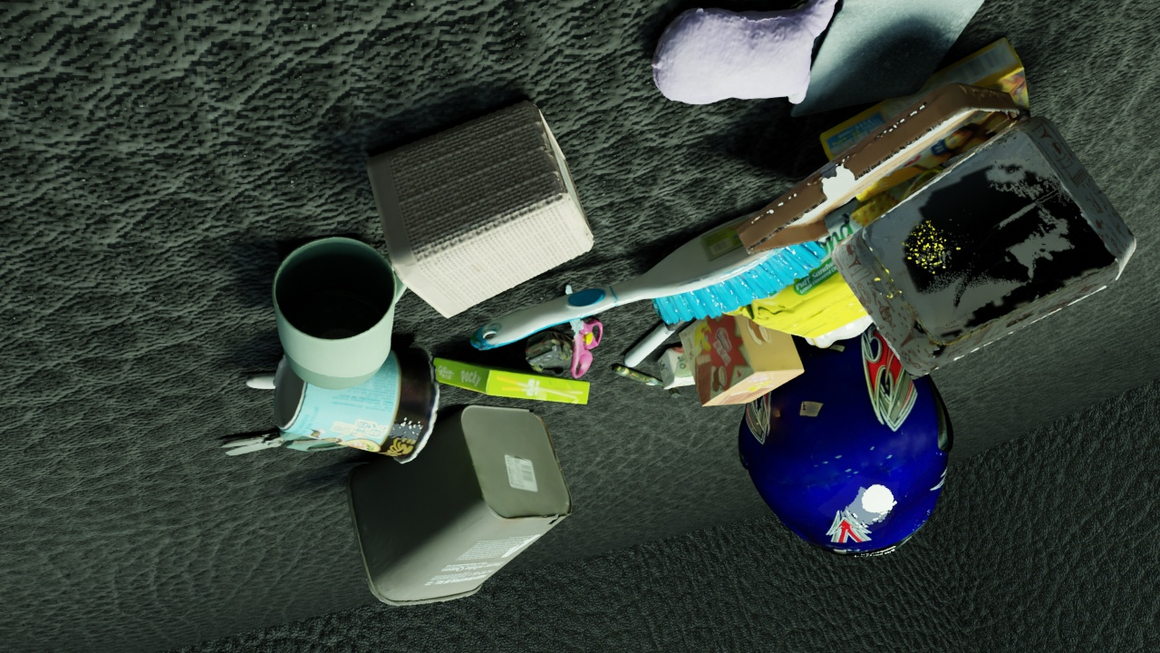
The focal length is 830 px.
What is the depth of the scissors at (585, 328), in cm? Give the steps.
Edge pixels: (570, 284), (576, 379)
Actual size across the view ~ 9.2 cm
Size in the image = sqrt((576 - 570)**2 + (379 - 284)**2) = 95 px
Depth = focal length * actual size / size in the image = 830 * 9.2 / 95 = 80.4 cm
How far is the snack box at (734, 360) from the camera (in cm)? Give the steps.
Edge pixels: (691, 372), (792, 337)
Actual size across the view ~ 11.9 cm
Size in the image = sqrt((792 - 691)**2 + (372 - 337)**2) = 107 px
Depth = focal length * actual size / size in the image = 830 * 11.9 / 107 = 92.3 cm
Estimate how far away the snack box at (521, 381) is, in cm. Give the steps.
Edge pixels: (434, 372), (588, 396)
Actual size across the view ~ 16.4 cm
Size in the image = sqrt((588 - 434)**2 + (396 - 372)**2) = 156 px
Depth = focal length * actual size / size in the image = 830 * 16.4 / 156 = 87.3 cm
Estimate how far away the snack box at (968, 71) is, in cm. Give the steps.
Edge pixels: (826, 157), (1018, 54)
Actual size across the view ~ 16.5 cm
Size in the image = sqrt((1018 - 826)**2 + (157 - 54)**2) = 218 px
Depth = focal length * actual size / size in the image = 830 * 16.5 / 218 = 62.8 cm
